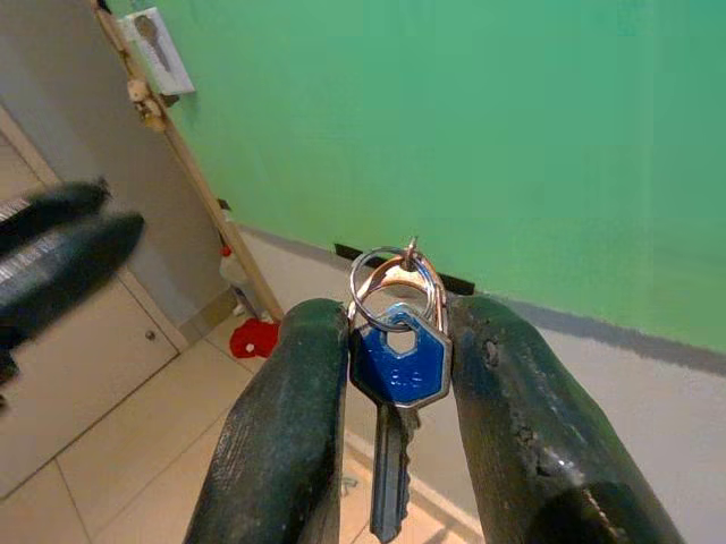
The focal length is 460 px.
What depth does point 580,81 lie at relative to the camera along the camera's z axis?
23.0cm

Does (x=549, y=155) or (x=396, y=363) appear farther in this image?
(x=549, y=155)

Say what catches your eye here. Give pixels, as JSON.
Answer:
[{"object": "silver split ring", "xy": [391, 285]}]

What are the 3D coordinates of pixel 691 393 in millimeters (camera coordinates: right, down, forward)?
(229, 89, 304)

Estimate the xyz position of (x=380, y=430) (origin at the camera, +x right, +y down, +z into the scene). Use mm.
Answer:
(5, 34, 93)

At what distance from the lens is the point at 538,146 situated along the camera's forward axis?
0.875 ft

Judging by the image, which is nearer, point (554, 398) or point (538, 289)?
point (554, 398)

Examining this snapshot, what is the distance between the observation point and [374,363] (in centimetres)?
9.2

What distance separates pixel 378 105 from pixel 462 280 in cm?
15.8

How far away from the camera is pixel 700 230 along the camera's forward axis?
0.764 feet

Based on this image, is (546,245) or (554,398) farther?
(546,245)

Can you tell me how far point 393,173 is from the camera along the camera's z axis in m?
0.369

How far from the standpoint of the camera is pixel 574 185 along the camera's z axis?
0.266 m

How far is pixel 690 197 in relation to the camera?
22.7 cm

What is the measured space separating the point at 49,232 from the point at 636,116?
26.2 cm

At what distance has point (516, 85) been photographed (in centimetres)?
25.4

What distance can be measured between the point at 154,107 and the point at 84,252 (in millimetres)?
856
